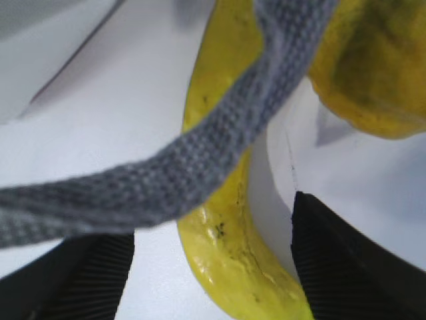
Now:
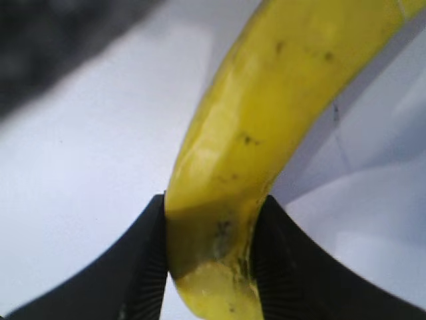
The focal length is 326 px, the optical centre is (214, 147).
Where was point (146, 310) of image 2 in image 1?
on the gripper
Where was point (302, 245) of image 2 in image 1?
on the gripper
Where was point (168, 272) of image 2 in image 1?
on the gripper
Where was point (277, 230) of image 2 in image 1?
on the gripper
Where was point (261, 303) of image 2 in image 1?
on the gripper
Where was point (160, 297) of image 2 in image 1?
on the gripper
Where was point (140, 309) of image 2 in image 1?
on the gripper
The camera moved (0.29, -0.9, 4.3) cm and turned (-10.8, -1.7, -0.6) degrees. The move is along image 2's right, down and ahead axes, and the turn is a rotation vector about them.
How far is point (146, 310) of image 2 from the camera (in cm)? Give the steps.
In image 1: it moves with the camera, so can't triangulate
Depth ≈ 7.5 cm
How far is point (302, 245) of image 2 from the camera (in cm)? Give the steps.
In image 1: it moves with the camera, so can't triangulate
Depth ≈ 8.4 cm
